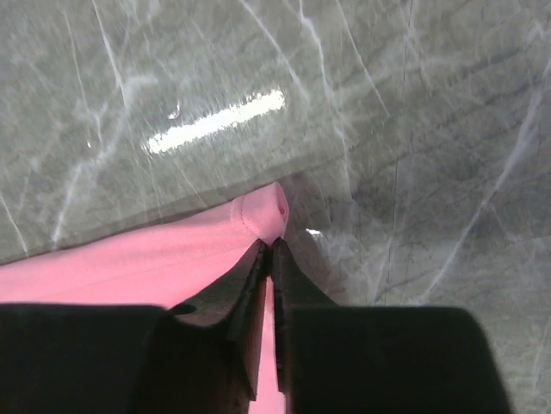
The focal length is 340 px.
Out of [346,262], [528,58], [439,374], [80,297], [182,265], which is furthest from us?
[80,297]

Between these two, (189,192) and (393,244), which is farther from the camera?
(189,192)

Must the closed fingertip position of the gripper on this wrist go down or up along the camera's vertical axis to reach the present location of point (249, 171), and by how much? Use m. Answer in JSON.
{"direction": "up", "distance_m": 0.034}

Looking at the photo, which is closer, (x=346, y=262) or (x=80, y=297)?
(x=346, y=262)

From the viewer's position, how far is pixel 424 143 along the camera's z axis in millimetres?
132

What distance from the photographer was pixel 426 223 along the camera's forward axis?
144 millimetres

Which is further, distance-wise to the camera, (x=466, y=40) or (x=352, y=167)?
(x=352, y=167)

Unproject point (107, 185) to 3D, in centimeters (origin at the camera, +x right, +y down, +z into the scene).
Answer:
(-9.8, -1.1, 18.8)

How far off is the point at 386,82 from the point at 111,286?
199 mm

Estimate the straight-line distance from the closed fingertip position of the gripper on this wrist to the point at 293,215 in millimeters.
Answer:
21

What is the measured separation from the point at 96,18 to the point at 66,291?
0.578 ft

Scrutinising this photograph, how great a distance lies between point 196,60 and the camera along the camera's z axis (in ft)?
0.48

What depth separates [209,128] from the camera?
6.18 inches

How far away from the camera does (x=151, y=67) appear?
154 millimetres

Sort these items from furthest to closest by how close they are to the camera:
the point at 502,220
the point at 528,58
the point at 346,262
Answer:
1. the point at 346,262
2. the point at 502,220
3. the point at 528,58

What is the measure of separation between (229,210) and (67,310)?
131mm

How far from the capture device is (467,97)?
0.401ft

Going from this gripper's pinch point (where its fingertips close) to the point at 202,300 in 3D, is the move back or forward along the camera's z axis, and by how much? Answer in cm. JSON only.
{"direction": "back", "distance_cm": 6.8}

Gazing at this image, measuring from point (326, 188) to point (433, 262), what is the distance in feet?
0.19

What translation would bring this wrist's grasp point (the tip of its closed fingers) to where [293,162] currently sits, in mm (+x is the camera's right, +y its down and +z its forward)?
(10, -37, 2)

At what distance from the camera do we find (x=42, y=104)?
18.0 centimetres

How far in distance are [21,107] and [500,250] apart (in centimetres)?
25.0

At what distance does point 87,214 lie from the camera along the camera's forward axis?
20.2 cm

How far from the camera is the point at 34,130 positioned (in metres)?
0.19

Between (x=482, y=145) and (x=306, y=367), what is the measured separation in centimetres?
12.7

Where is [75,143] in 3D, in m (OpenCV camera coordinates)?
(-0.113, -0.034, 0.184)

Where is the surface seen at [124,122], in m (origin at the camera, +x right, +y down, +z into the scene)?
(-0.079, -0.041, 0.169)
